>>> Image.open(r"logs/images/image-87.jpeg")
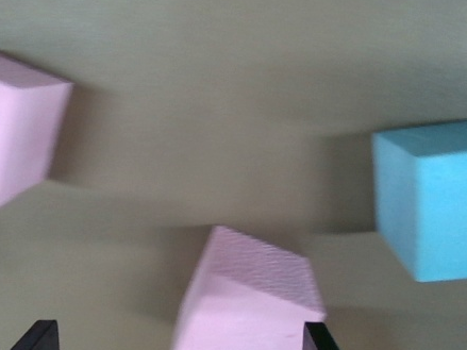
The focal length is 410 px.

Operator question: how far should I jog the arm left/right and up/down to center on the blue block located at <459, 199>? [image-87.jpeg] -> 12.0cm right, then 5.6cm up.
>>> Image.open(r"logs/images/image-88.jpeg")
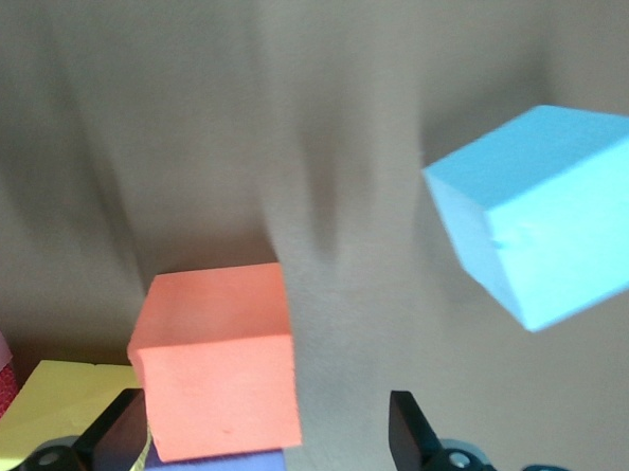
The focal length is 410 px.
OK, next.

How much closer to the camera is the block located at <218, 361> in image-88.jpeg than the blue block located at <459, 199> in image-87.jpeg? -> 3.0cm.
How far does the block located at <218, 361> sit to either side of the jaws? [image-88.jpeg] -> 1.7cm left.
